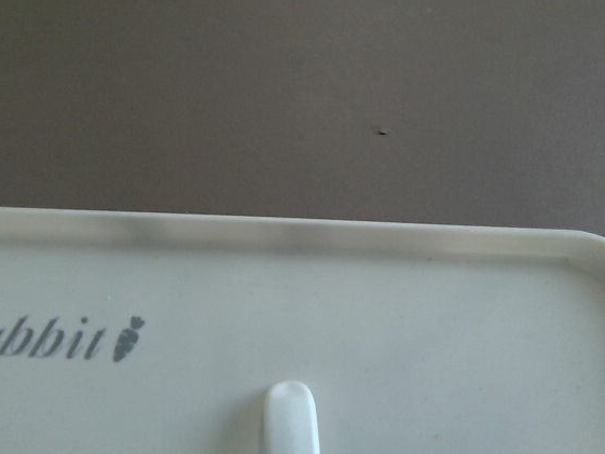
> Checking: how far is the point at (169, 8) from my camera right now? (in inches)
Roughly 9.4 in.
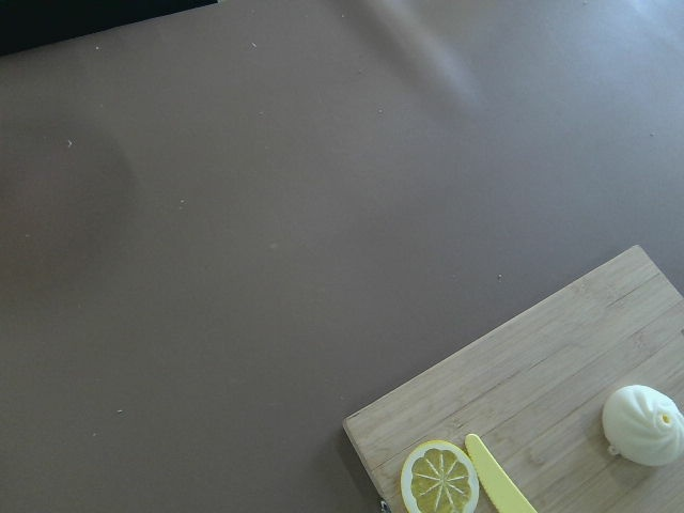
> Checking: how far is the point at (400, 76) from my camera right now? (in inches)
Roughly 21.7 in.
